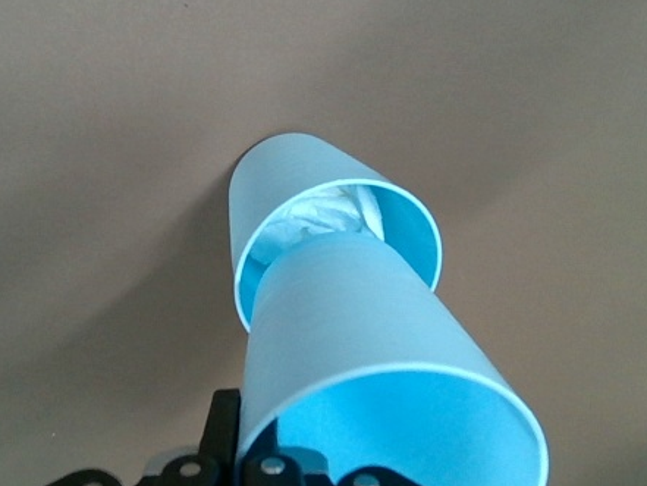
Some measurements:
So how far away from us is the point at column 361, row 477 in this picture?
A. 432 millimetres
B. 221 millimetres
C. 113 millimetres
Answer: C. 113 millimetres
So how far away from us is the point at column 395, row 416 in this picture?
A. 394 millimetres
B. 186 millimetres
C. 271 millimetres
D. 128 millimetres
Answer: B. 186 millimetres
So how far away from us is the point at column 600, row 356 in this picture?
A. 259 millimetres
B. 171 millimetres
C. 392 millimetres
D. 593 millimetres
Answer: C. 392 millimetres
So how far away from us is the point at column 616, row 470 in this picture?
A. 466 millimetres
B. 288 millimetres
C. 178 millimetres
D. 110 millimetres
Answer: A. 466 millimetres
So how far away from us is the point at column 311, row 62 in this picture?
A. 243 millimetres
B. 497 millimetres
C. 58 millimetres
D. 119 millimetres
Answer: A. 243 millimetres
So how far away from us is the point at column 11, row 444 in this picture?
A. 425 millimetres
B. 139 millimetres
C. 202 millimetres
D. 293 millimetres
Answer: D. 293 millimetres
